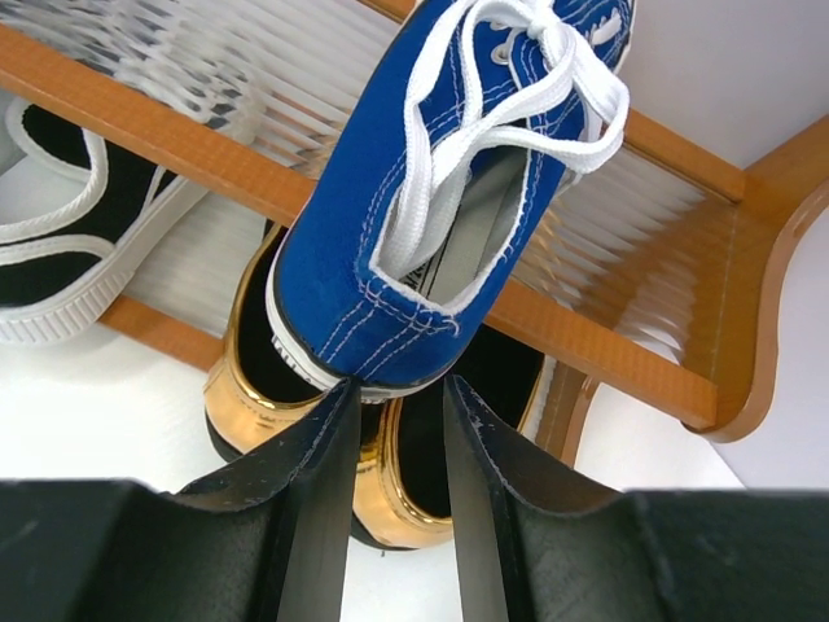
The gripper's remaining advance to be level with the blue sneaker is 51 mm.
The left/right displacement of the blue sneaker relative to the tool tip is 24 mm right.
